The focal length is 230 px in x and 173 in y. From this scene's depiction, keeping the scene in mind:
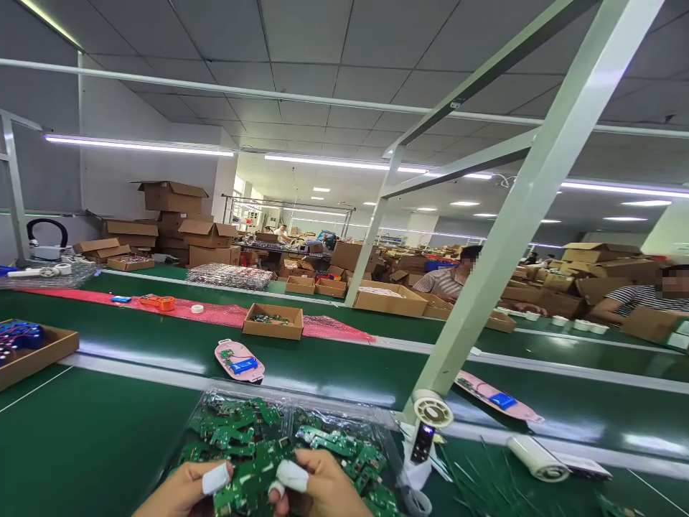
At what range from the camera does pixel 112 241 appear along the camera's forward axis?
1161mm

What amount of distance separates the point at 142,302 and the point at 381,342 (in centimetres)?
101.1

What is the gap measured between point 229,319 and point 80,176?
274.8 cm

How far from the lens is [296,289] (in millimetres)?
1373

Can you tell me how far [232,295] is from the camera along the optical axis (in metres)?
1.196

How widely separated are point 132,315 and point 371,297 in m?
1.134

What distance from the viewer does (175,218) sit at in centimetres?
248.7

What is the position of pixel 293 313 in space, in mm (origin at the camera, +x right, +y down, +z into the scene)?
(-213, 307, 930)

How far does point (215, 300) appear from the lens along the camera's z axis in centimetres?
119.0

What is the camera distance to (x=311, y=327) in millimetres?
914

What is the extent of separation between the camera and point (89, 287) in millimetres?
835

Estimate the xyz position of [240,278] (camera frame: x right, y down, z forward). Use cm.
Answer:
(-59.7, 15.9, 121.6)

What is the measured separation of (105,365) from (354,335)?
823mm

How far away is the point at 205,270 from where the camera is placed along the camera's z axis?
4.045 feet

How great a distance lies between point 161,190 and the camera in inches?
90.19

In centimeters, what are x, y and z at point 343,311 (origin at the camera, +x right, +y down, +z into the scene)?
(-1.5, 38.1, 127.6)

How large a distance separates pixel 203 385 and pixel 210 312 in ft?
1.499

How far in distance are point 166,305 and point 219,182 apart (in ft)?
11.061
